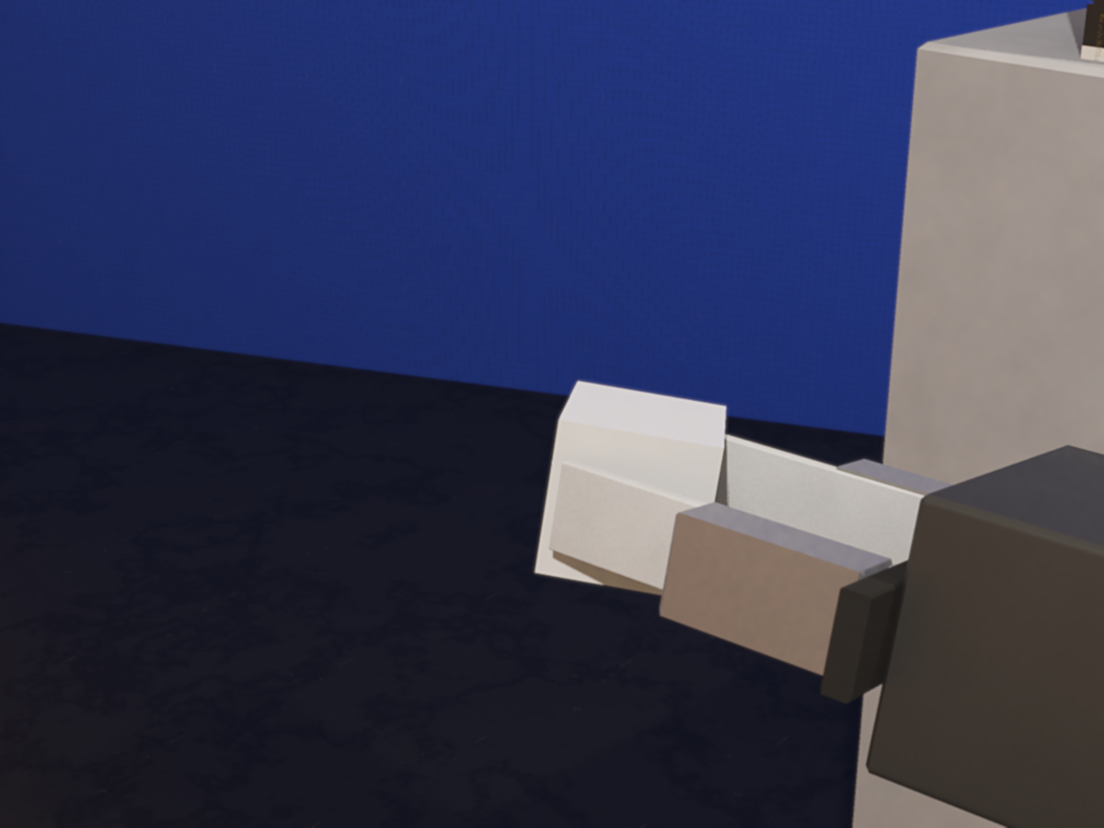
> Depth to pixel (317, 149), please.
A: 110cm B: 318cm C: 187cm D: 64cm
B: 318cm
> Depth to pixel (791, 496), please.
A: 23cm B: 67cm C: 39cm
C: 39cm
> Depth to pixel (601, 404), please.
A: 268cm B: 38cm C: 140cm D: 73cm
B: 38cm
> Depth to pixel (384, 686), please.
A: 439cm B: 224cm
B: 224cm
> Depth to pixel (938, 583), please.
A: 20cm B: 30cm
B: 30cm
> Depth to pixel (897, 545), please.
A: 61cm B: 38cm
B: 38cm
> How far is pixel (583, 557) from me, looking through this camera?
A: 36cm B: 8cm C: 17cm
A: 36cm
